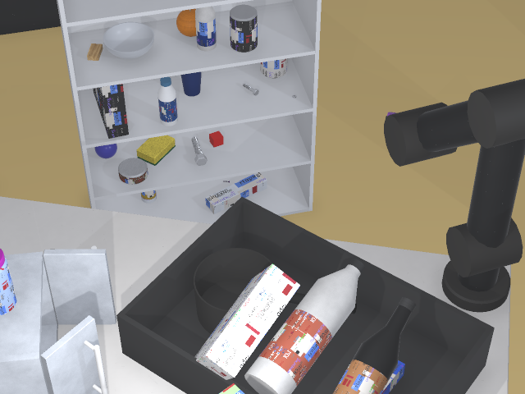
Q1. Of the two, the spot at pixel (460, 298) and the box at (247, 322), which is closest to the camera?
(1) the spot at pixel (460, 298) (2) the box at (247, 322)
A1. (2) the box at (247, 322)

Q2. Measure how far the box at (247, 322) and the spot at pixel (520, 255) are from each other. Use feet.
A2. 2 ft

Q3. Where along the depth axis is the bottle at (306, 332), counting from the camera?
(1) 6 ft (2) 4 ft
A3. (1) 6 ft

